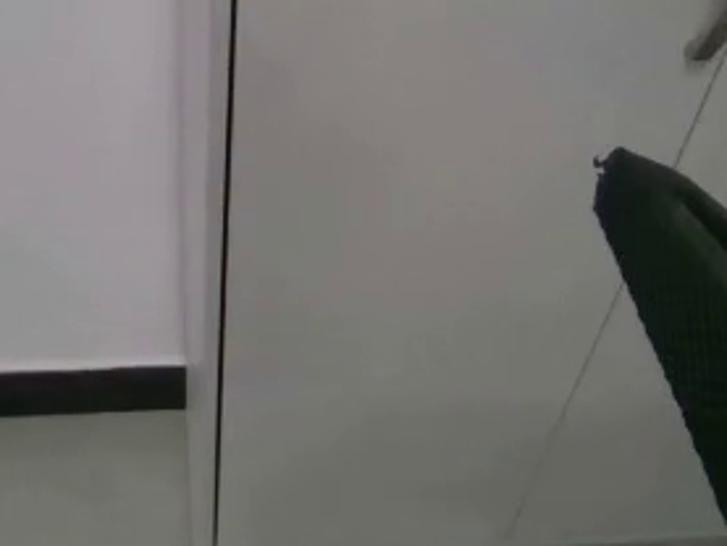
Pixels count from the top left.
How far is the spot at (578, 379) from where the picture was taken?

68.8 centimeters

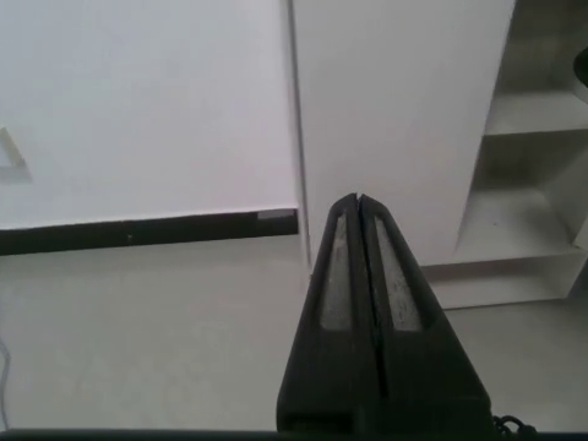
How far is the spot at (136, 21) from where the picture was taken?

73.3 centimeters

